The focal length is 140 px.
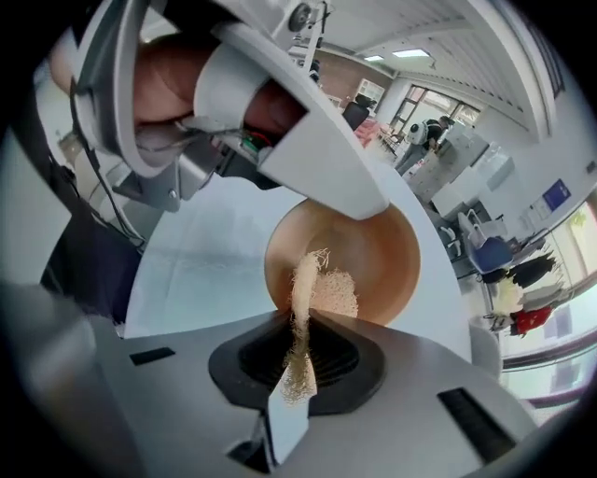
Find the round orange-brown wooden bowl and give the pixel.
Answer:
(372, 247)

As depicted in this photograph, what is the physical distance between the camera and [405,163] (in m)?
2.299

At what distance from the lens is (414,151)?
2.028 metres
